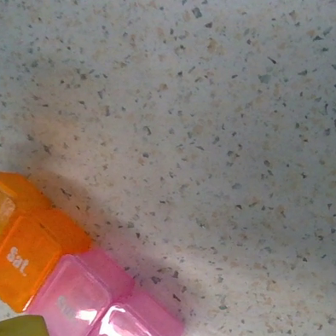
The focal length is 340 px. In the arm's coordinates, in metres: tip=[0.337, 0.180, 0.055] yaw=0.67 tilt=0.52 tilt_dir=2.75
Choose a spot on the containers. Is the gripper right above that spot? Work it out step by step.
Containers: at (79, 299)
Spot straight below the gripper: (242, 292)
Error right in the image: about -0.062 m
Error up in the image: about -0.001 m
Image right, in the arm's axes = (cos(yaw), sin(yaw)) = (cos(0.67), sin(0.67)) = (0.784, 0.621)
Image up, in the arm's axes = (-sin(yaw), cos(yaw)) = (-0.621, 0.784)
Move = error right * image right + error up * image up = -0.062 * (0.784, 0.621) + (-0.001) * (-0.621, 0.784) = (-0.048, -0.039) m
New position = tip + move = (0.337, 0.180) + (-0.048, -0.039) = (0.289, 0.141) m
Length of the move = sqrt((-0.048)^2 + (-0.039)^2) = 0.062 m
Lined up (within 0.02 m)? 0.062 >= 0.02, so no
